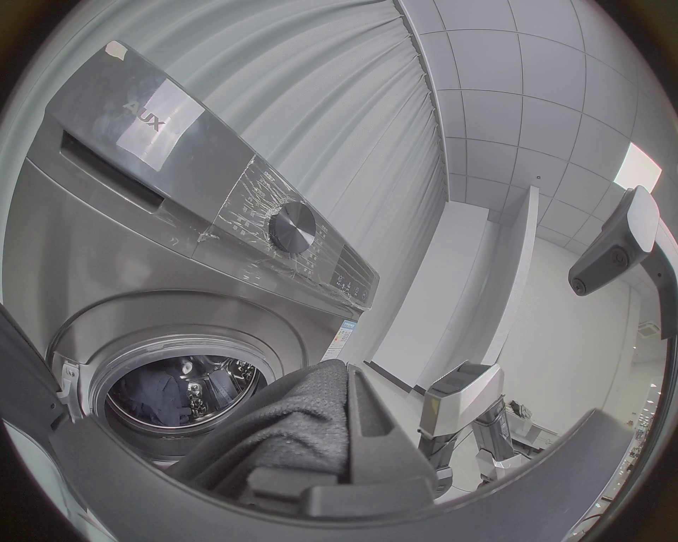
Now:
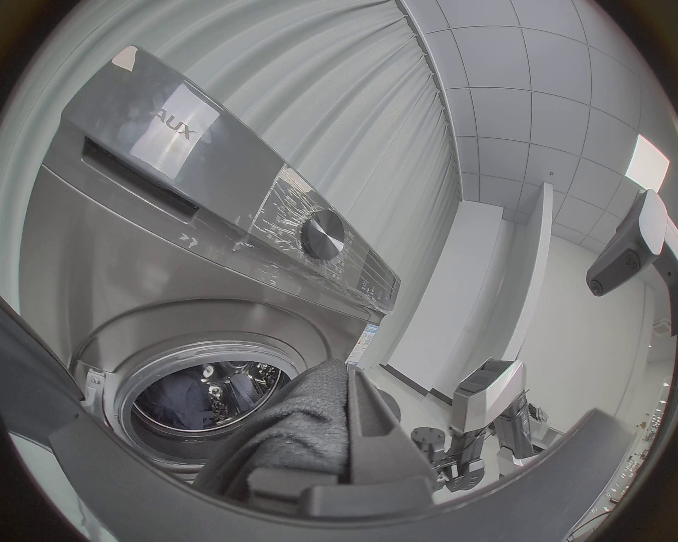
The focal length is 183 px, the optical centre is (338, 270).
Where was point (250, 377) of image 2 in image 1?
[229, 373]
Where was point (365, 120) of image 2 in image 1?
[353, 117]
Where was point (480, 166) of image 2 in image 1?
[467, 168]
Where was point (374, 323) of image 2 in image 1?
[353, 319]
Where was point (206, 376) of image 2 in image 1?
[185, 372]
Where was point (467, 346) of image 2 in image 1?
[451, 344]
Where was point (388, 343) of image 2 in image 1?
[372, 341]
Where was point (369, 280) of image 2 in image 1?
[344, 276]
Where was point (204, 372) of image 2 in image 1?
[183, 369]
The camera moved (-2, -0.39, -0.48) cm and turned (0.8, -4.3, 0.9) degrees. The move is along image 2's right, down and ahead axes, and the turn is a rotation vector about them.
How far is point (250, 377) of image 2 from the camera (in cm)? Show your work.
Match in image 1: (229, 373)
Lens distortion: too large to triangulate
Depth ≈ 53.3 cm
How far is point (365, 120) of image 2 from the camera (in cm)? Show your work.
Match in image 1: (353, 117)
Lens distortion: too large to triangulate
Depth ≈ 81.5 cm
